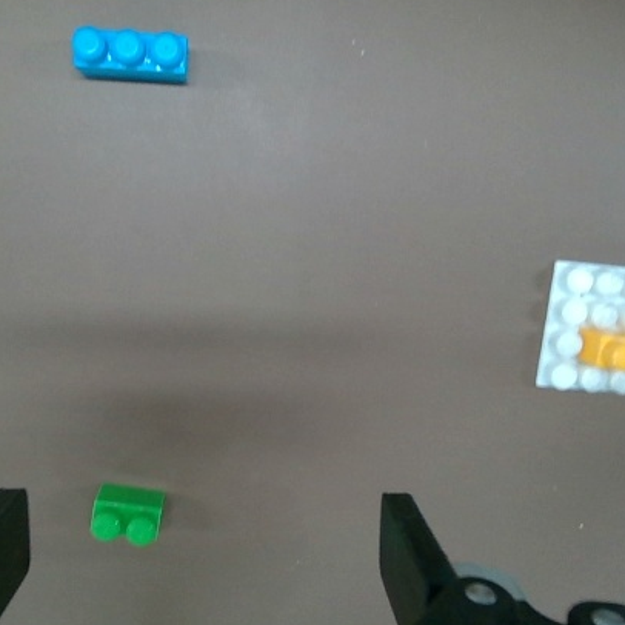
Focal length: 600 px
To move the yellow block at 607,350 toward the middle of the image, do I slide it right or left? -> left
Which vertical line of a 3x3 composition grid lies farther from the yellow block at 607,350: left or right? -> left
